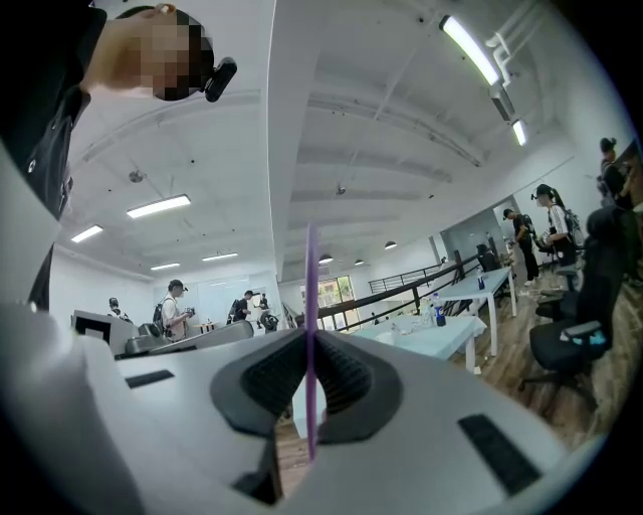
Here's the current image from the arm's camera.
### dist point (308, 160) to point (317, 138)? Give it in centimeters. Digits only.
43.7

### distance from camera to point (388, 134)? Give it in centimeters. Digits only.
226.5

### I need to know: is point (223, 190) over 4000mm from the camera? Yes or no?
No

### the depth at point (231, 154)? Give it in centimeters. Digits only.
212.0

